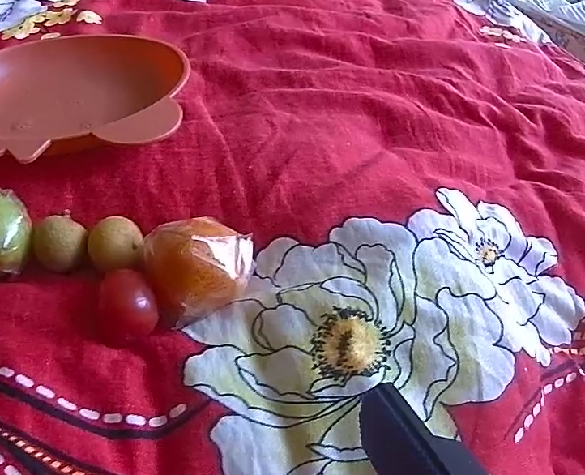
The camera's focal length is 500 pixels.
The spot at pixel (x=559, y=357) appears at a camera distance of 8 inches.
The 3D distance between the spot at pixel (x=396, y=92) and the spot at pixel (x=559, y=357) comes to 8 inches.
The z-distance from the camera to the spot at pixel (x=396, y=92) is 12 inches.
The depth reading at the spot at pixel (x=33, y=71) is 11 inches.
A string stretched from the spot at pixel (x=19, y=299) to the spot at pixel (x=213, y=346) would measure 3 inches.
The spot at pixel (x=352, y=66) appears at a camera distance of 13 inches.
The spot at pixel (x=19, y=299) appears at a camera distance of 7 inches.
